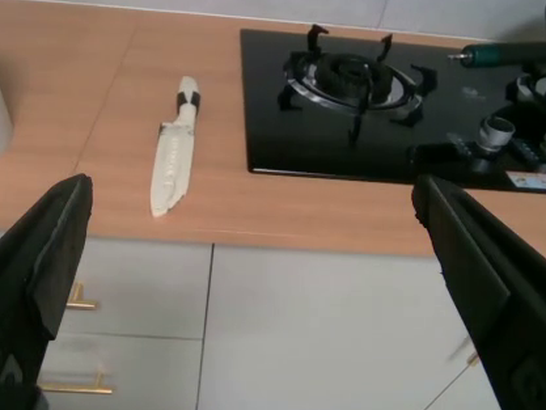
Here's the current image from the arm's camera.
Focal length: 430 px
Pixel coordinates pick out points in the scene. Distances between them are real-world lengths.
How far is point (x=139, y=4) to point (x=26, y=152)? Answer in a sentence.
Answer: Going straight from point (x=139, y=4) to point (x=26, y=152) covers 45.2 cm.
Of point (x=26, y=152) and point (x=139, y=4), which sits deeper in the scene? Answer in a sentence.
Answer: In this photo, of point (x=26, y=152) and point (x=139, y=4), the more distant one is point (x=139, y=4).
So how far away from us is point (x=153, y=245) in this picture? Answer in a sentence.
Answer: In camera coordinates, point (x=153, y=245) has a depth of 43.7 cm.
Please tell me the depth of point (x=207, y=321) as seen from the camera. Answer in a sentence.
Answer: Point (x=207, y=321) is at a depth of 57.7 cm.
I'd like the distance from the camera to point (x=145, y=309). Answer in a sentence.
Answer: Along the camera's viewing axis, point (x=145, y=309) is 54.2 cm out.
distance from point (x=153, y=245) to point (x=186, y=335)? Answer in a sentence.
Answer: Measured in 3D, the distance from point (x=153, y=245) to point (x=186, y=335) is 22.6 cm.
How far does point (x=149, y=39) lie from the point of view of this shot? Answer in a sentence.
Answer: The distance from the camera to point (x=149, y=39) is 64.5 cm.
Could you estimate how far point (x=186, y=335) is from the camera? Answer in a sentence.
Answer: From where the picture was taken, point (x=186, y=335) is about 60.9 cm away.
